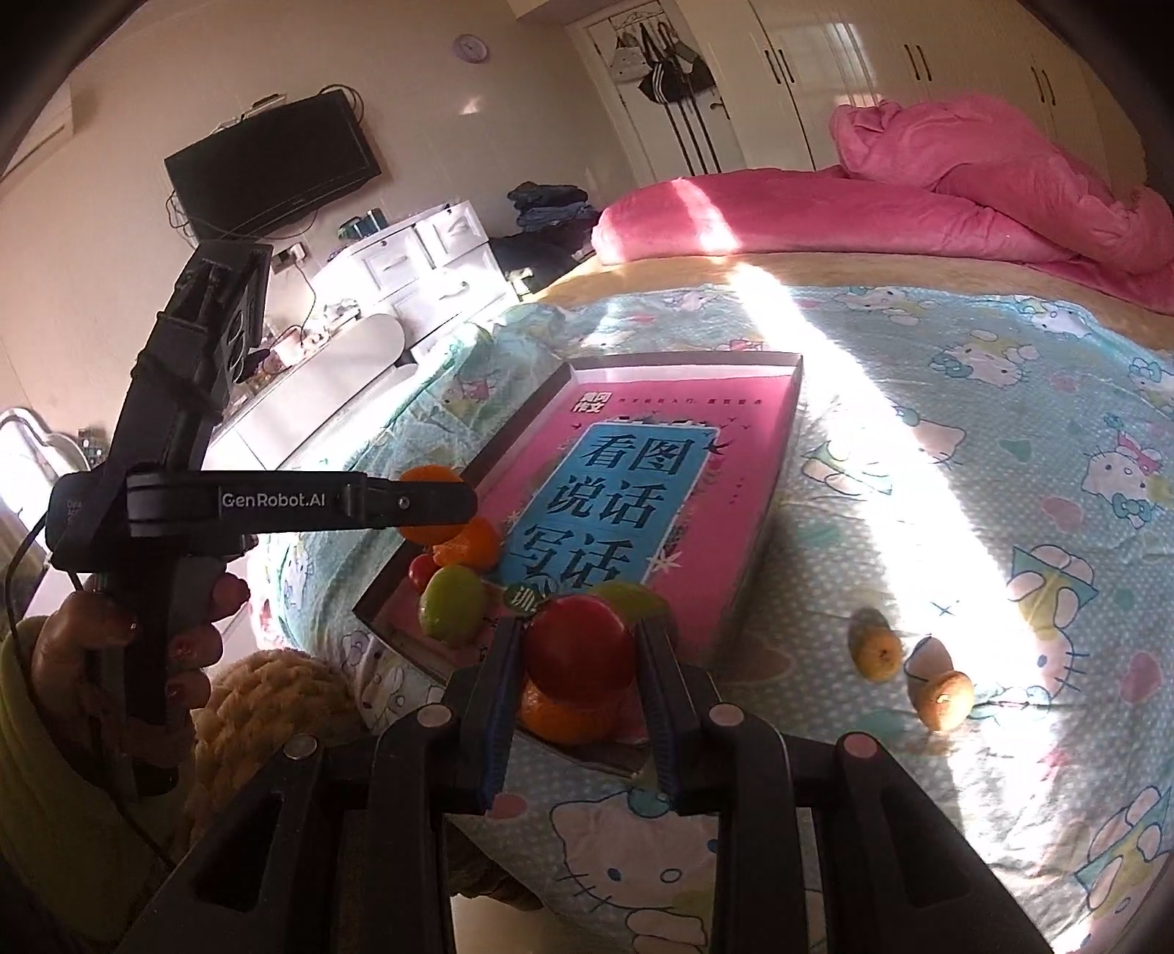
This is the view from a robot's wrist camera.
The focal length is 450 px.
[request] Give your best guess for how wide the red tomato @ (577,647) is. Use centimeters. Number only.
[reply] 2.8
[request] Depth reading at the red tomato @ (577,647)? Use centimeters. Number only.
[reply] 10.7
